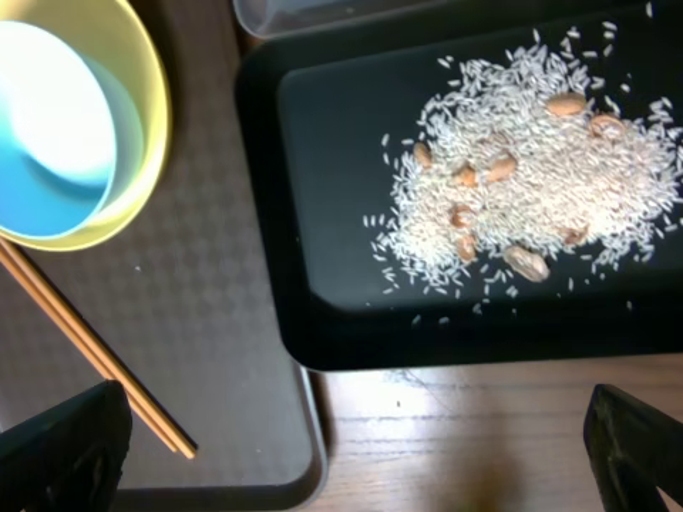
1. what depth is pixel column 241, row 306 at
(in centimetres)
31.9
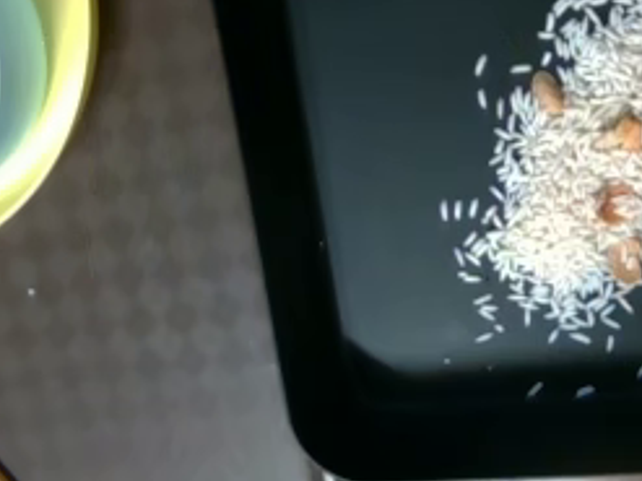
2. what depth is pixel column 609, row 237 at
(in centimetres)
27.2
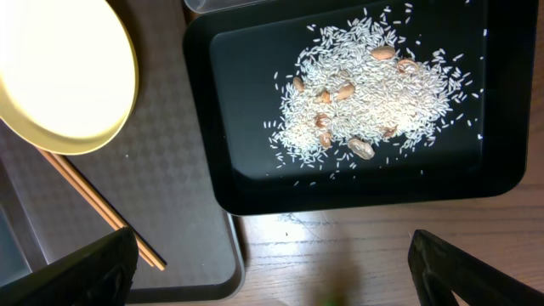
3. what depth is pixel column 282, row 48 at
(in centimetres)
26.2
